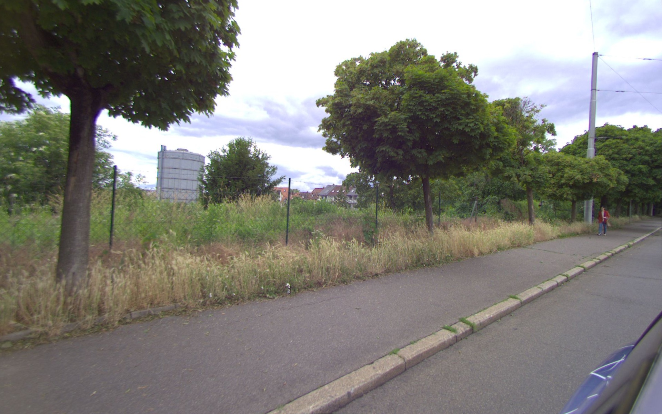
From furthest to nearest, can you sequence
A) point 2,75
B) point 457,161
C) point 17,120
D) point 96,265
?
point 17,120, point 457,161, point 96,265, point 2,75

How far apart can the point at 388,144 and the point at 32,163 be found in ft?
36.5

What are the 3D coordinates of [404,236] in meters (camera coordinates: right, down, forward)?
(1.83, 0.76, 8.06)

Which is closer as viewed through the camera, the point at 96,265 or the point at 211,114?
the point at 96,265

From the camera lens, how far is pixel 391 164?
334 inches

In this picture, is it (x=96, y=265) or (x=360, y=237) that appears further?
(x=360, y=237)

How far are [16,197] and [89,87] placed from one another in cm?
1028

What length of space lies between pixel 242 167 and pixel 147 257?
378 inches

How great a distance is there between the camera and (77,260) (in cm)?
366

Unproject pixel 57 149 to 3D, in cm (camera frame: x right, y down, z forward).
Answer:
(-883, -170, 1123)

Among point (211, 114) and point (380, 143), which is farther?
point (380, 143)

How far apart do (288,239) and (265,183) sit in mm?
8024

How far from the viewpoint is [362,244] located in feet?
22.0

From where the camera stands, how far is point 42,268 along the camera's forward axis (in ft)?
13.2

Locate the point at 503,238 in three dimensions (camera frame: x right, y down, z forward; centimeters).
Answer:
(556, 107, 1075)

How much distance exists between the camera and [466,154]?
25.2 ft

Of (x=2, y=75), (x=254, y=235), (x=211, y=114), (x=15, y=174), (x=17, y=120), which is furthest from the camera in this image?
(x=17, y=120)

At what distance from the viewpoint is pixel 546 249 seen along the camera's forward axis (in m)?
10.9

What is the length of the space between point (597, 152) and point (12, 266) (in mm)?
27681

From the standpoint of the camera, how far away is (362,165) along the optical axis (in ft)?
30.5

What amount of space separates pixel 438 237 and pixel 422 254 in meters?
1.30

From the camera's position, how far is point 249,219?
8196mm

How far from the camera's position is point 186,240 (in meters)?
5.81
